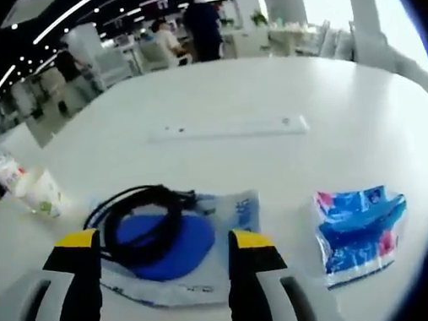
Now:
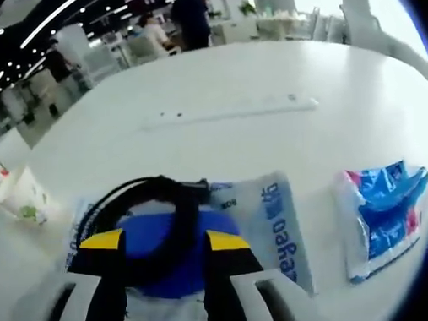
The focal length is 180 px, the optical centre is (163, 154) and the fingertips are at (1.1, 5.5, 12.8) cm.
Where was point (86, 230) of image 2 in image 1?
[90, 225]
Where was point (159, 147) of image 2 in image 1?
[162, 158]
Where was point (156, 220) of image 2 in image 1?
[150, 220]
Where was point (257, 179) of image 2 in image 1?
[236, 194]
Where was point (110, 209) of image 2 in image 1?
[116, 209]
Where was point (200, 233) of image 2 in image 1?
[185, 232]
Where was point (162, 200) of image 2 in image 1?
[158, 204]
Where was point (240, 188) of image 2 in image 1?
[220, 200]
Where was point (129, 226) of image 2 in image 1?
[128, 224]
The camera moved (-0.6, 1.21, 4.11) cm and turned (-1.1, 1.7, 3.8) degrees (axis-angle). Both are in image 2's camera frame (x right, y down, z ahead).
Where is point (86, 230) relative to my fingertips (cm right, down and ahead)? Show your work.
Match in image 1: (90, 225)
Lens distortion: too large to triangulate
Estimated depth ≈ 15.2 cm
Right of the camera ≈ -7.5 cm
Down from the camera ≈ 7.4 cm
From the fingertips = (right, down, depth) − fingertips = (-7.5, 7.4, 15.2) − (1.1, 5.5, 12.8) = (-8.6, 1.9, 2.4) cm
Would closing now pinch that exact spot? no
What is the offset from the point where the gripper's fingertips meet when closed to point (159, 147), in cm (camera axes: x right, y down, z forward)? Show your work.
Match in image 1: (162, 158)
Lens distortion: small
Corrected for the turn = (162, 158) rotated by (1.1, -1.7, -3.8) degrees = (157, 155)
Disparity in y = 155 − 147 = 8 px, too small to triangulate
Estimated depth ≈ 24.5 cm
Right of the camera = (x − centre x) × depth / focal length = (159 − 163) × 24.5 / 180 = -0.5 cm
Down from the camera = (y − centre y) × depth / focal length = (147 − 154) × 24.5 / 180 = -1.0 cm
From the fingertips = (right, down, depth) − fingertips = (-0.5, -1.0, 24.5) − (1.1, 5.5, 12.8) = (-1.6, -6.5, 11.7) cm
Would closing now pinch that exact spot? no
